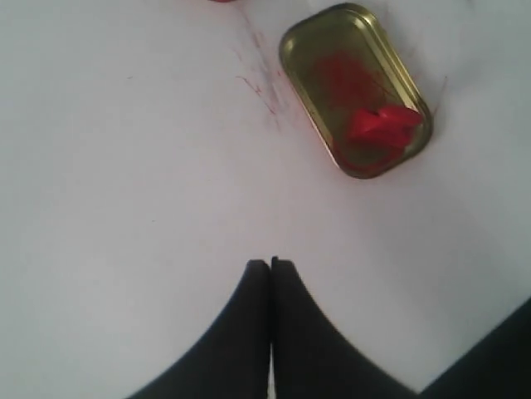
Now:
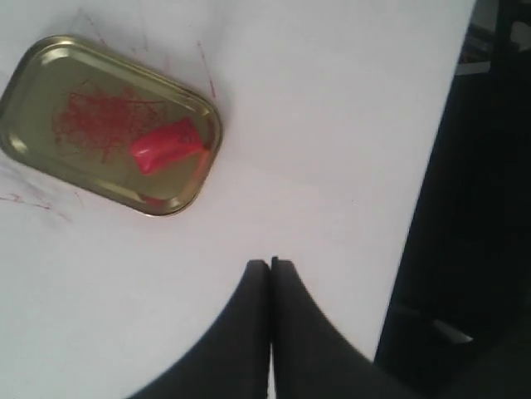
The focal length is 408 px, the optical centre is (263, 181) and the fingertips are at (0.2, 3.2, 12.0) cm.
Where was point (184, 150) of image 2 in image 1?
[391, 139]
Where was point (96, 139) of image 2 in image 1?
[336, 90]
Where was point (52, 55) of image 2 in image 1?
[350, 19]
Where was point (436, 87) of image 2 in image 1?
out of view
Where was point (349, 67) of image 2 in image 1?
out of view
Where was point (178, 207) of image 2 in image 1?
[358, 175]
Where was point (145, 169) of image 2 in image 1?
[355, 133]
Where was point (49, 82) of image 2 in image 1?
[334, 34]
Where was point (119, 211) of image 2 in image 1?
[314, 148]
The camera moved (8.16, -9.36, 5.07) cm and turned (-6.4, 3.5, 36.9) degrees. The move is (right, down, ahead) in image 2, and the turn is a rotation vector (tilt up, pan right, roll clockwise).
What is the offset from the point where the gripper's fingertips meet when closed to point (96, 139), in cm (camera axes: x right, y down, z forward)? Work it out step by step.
Match in image 1: (336, 90)
Lens distortion: small
With the camera's turn undone = (336, 90) rotated by (6.4, -3.5, -36.9) degrees = (229, 25)
Disparity in x = 229 - 96 = 133 px
Pixels from centre = 229 - 263 = -34 px
Depth = (focal length · move right - pixels from centre · move ahead) / disparity = (408 · 8.16 - (-34) · 5.07) / 133 = (3329.28 - (-172.38)) / 133 = 3501.66 / 133 = 26.3 cm
Right of the camera = (x - centre x) · depth / focal length = (96 - 263) · 26.3 / 408 = -10.8 cm
Down from the camera = (y - centre y) · depth / focal length = (139 - 181) · 26.3 / 408 = -2.7 cm
Offset = (right, down, depth) - fingertips = (-10.8, -2.7, 26.3) - (0.2, 3.2, 12.0) = (-11.0, -5.9, 14.3) cm
If I closed now, would that point be between the fingertips? no
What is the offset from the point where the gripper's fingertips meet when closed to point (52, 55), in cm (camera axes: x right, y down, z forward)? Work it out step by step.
Match in image 1: (350, 19)
Lens distortion: small
With the camera's turn undone = (350, 19) rotated by (6.4, -3.5, -36.9) degrees = (195, -46)
Disparity in x = 195 - 52 = 143 px
Pixels from centre = 195 - 263 = -68 px
Depth = (focal length · move right - pixels from centre · move ahead) / disparity = (408 · 8.16 - (-68) · 5.07) / 143 = (3329.28 - (-344.76)) / 143 = 3674.04 / 143 = 25.7 cm
Right of the camera ≈ -13.1 cm
Down from the camera ≈ -7.8 cm
Offset = (right, down, depth) - fingertips = (-13.1, -7.8, 25.7) - (0.2, 3.2, 12.0) = (-13.3, -11.0, 13.7) cm
If I closed now, would that point be between the fingertips? no
